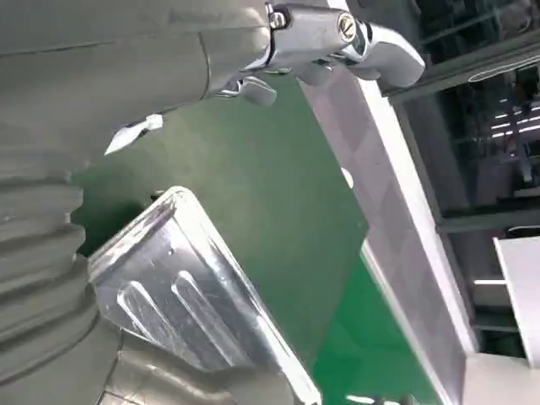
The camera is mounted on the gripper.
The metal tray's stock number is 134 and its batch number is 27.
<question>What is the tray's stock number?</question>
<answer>Stock number 134</answer>
<question>Judging from the image, how far is point (429, 77) from the tray at (187, 291)? Give it in inches. Leave out the unit.</question>
<answer>103.7</answer>
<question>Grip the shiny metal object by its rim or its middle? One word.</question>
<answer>Rim</answer>
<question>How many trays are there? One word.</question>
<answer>One</answer>
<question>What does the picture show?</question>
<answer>A grey robot arm and hand are seen close up beside a shiny ridged metal tray on a green surface, with a grey floor and dark windows beyond.</answer>
